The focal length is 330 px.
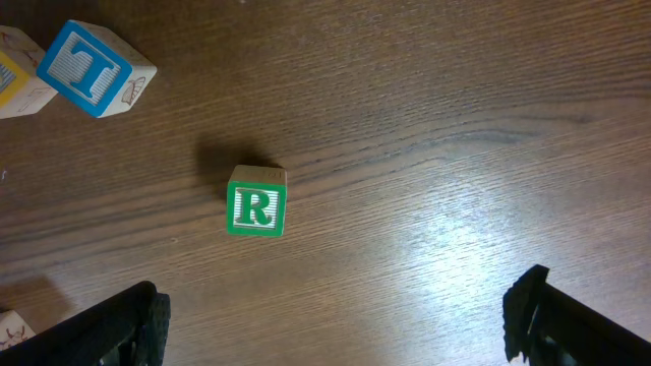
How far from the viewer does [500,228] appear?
23.3 cm

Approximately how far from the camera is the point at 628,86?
211 mm

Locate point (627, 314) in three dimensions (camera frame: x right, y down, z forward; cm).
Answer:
(25.6, 11.2, 27.6)

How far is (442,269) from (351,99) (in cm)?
14.0

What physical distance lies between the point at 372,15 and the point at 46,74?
0.159 m

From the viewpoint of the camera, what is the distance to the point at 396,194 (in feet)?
0.705

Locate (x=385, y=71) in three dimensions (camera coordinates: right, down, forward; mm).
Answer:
(36, -64, 190)

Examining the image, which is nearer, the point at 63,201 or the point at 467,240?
the point at 63,201

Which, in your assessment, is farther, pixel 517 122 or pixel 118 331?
pixel 517 122

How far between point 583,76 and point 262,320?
0.265 m

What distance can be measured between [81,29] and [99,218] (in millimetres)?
109

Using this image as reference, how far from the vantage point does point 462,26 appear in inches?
7.36

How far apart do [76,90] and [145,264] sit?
4.47 inches

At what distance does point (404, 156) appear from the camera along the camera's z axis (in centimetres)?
20.7

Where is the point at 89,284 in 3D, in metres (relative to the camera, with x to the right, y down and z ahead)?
(-0.150, 0.065, 0.209)

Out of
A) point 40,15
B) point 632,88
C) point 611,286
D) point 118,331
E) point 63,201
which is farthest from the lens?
point 611,286

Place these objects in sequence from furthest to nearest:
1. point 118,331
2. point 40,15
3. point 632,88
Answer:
point 632,88
point 40,15
point 118,331

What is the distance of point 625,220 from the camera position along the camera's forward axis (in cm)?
24.4

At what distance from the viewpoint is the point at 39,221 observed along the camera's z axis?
193mm

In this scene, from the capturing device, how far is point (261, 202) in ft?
0.567

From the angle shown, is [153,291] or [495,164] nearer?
[153,291]

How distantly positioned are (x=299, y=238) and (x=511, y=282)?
167mm

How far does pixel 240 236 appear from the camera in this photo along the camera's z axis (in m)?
0.212
